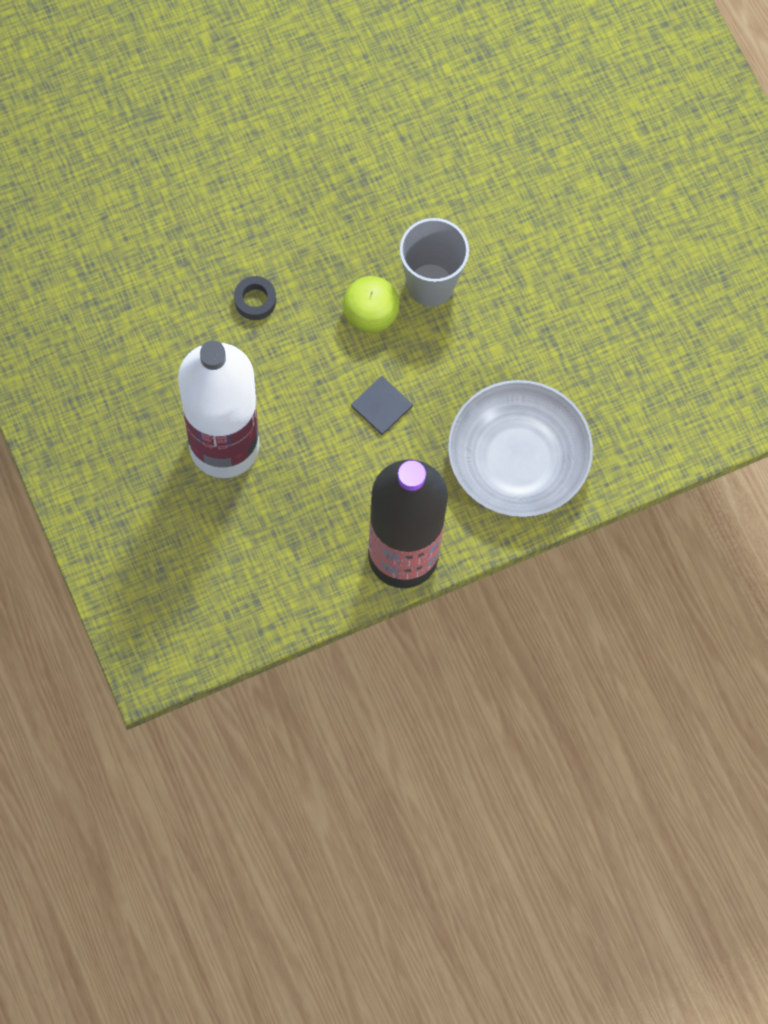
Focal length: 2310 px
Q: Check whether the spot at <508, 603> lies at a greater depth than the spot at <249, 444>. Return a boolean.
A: true
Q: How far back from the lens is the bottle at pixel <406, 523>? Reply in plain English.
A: Its depth is about 2.63 m.
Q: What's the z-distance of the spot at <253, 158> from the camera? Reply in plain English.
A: Somewhere near 3.04 m.
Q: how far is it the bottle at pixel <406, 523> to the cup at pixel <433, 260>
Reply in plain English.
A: Just about 0.49 m.
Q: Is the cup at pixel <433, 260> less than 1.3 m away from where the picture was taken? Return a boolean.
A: false
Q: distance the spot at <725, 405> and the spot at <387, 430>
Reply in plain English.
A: They're about 0.43 m apart.
